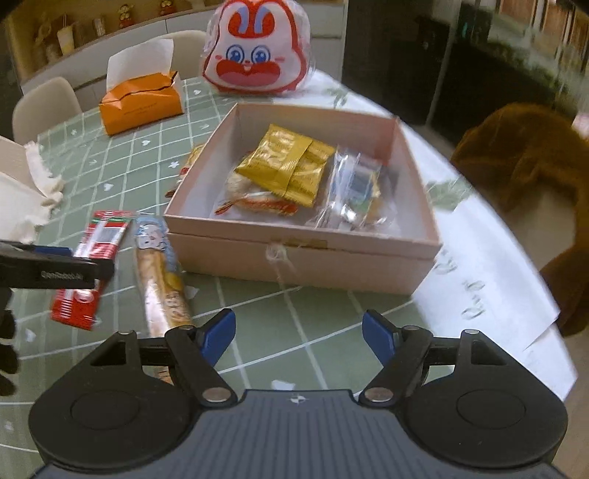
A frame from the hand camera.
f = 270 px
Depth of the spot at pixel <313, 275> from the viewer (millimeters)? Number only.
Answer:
209
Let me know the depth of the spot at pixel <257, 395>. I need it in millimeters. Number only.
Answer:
58
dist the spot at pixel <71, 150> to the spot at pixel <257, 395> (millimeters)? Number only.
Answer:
591
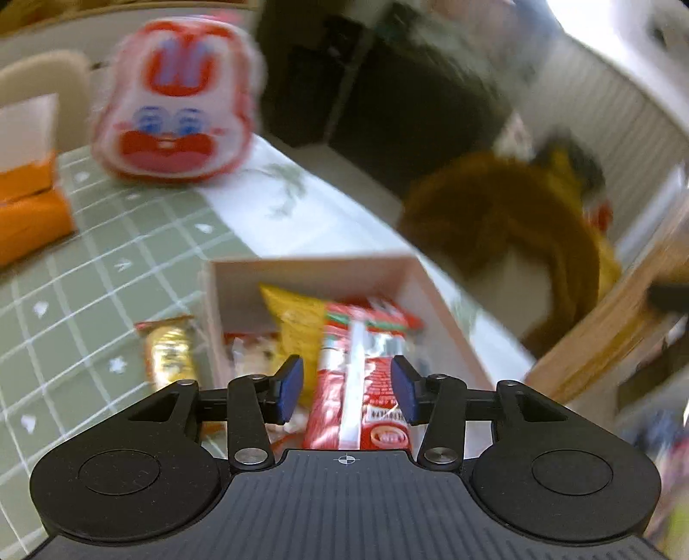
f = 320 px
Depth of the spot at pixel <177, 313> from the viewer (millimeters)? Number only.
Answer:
252
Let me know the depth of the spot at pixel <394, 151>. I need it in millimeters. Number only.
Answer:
1963
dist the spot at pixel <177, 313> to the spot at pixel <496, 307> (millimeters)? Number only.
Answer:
623
